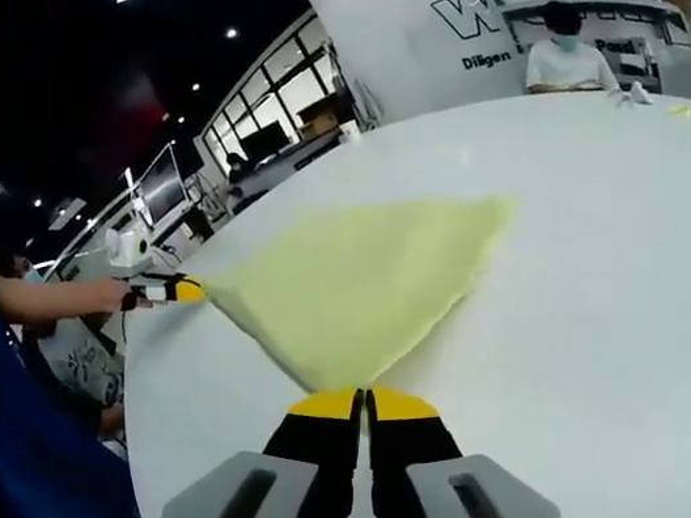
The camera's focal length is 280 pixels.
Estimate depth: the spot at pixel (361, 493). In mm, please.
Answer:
99mm.
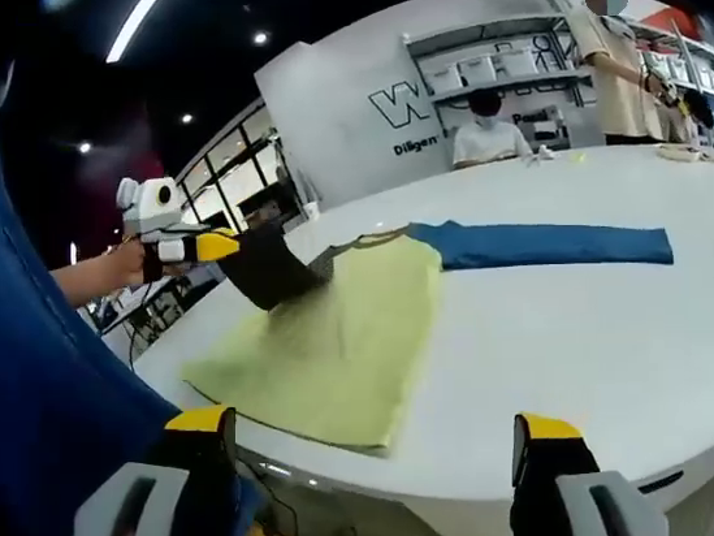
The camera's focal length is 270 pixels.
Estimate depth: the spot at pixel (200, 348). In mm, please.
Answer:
440mm.
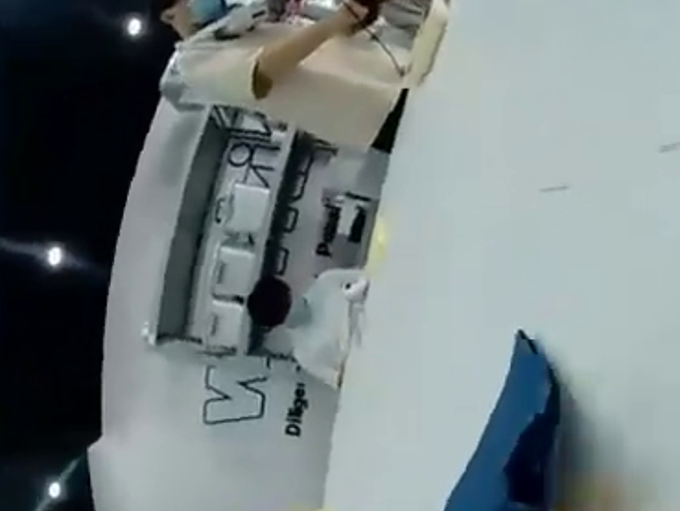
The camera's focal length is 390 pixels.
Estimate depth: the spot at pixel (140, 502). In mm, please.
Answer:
2359mm.
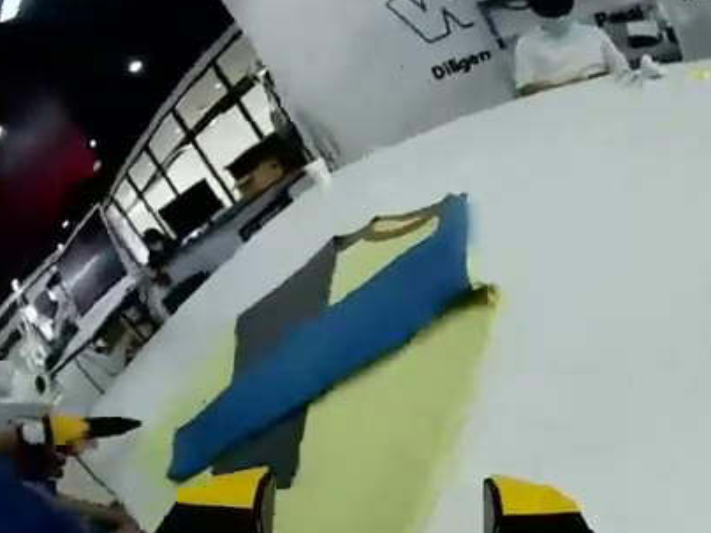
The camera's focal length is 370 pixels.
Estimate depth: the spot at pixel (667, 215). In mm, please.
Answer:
214mm.
